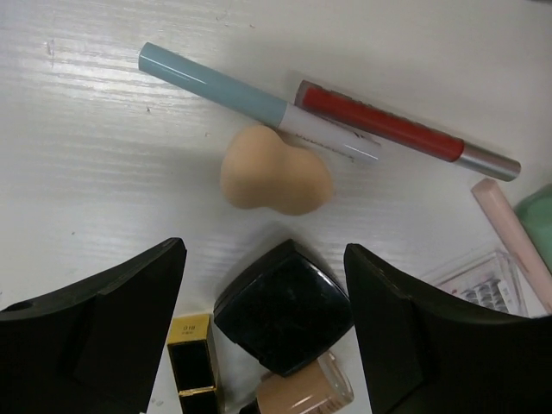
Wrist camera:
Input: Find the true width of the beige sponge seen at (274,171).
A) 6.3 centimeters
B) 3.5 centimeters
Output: B) 3.5 centimeters
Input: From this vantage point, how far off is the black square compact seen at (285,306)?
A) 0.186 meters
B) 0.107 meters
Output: A) 0.186 meters
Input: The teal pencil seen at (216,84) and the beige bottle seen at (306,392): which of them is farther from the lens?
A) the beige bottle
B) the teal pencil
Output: A) the beige bottle
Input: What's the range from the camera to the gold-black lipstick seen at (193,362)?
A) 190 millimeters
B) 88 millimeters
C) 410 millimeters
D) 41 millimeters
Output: A) 190 millimeters
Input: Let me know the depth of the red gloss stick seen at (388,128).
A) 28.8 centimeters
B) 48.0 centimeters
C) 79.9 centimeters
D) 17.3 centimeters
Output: D) 17.3 centimeters
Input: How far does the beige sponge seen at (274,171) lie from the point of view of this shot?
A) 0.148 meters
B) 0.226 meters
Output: A) 0.148 meters
